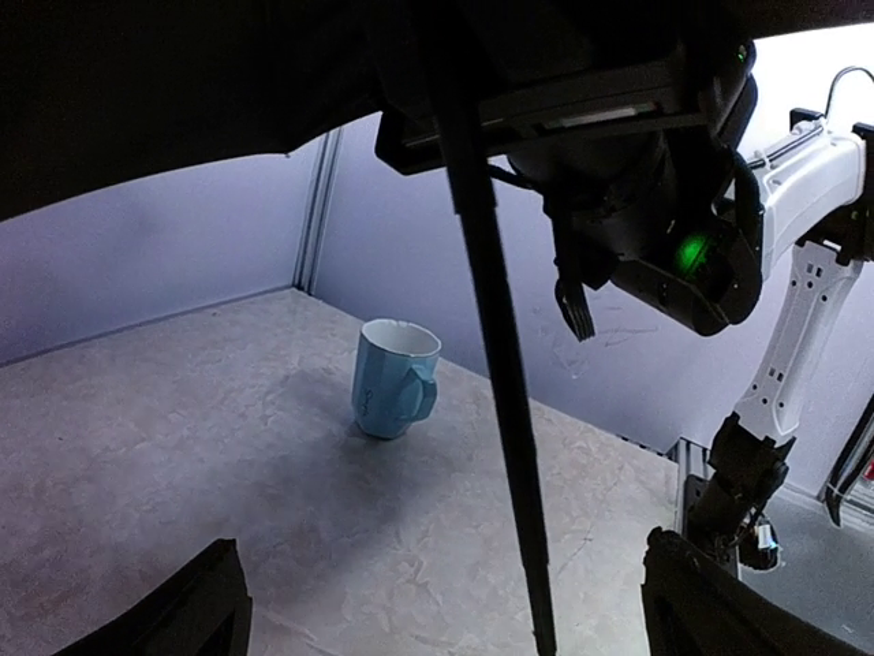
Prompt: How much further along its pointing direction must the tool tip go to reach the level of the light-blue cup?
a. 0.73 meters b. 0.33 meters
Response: b

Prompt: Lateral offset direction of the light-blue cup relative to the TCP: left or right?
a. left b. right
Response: a

